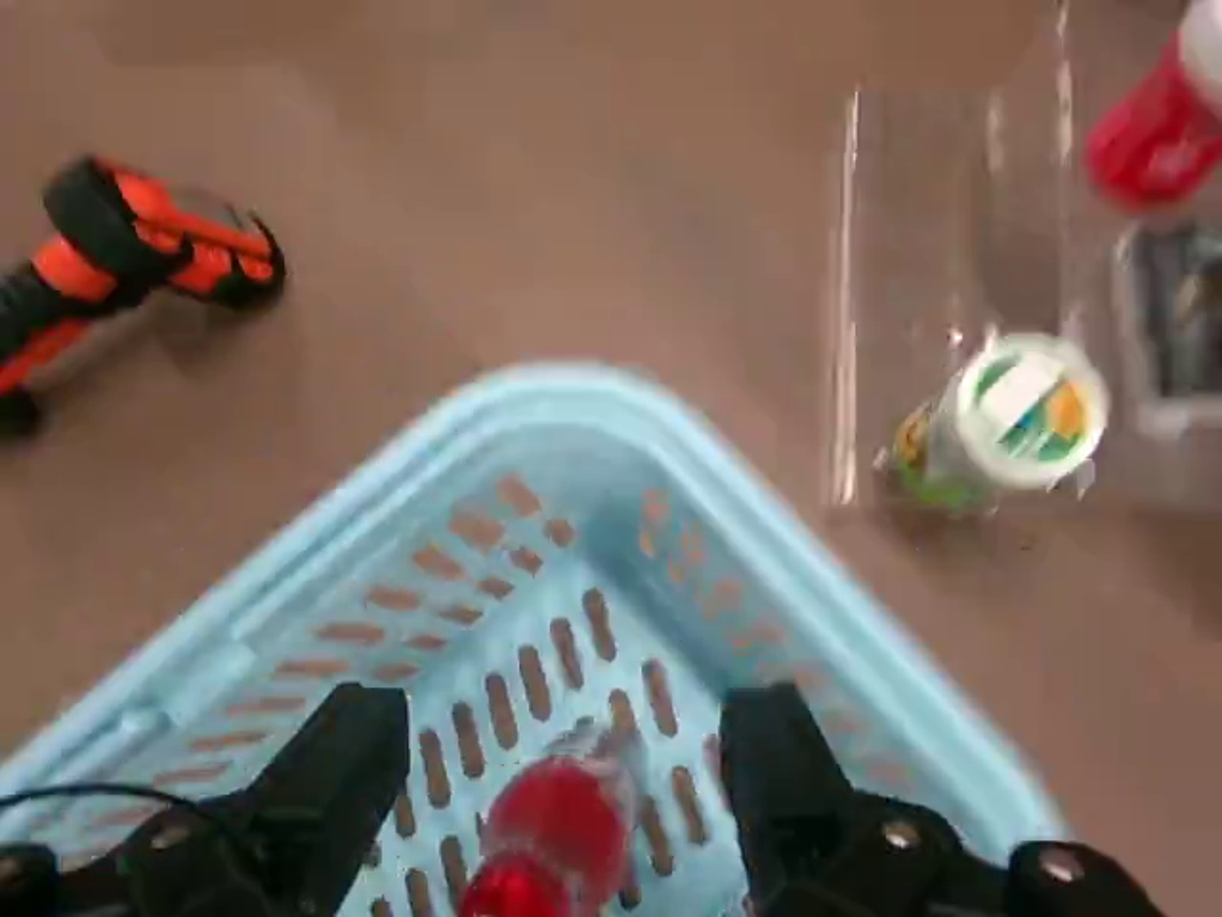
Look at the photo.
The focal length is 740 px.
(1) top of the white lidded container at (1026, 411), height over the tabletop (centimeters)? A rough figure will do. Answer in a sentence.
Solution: The top of the white lidded container at (1026, 411) is 11 cm above the tabletop.
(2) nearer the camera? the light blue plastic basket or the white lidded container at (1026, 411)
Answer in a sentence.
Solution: Depth-wise, of the light blue plastic basket and the white lidded container at (1026, 411), the nearer is the white lidded container.
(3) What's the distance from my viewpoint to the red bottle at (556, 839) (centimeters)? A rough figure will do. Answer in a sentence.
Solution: The estimated depth of the red bottle at (556, 839) from the camera is 22 cm.
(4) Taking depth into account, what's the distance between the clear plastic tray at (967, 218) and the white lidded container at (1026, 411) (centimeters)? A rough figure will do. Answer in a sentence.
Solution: distance from the clear plastic tray at (967, 218) to the white lidded container at (1026, 411) is roughly 19 cm
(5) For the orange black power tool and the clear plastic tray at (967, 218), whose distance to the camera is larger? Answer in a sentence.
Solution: Of the orange black power tool and the clear plastic tray at (967, 218), the more remote from the camera is the clear plastic tray.
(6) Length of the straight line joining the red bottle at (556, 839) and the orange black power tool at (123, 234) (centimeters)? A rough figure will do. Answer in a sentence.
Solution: The orange black power tool at (123, 234) lies at a distance from the red bottle at (556, 839) of about 34 cm.
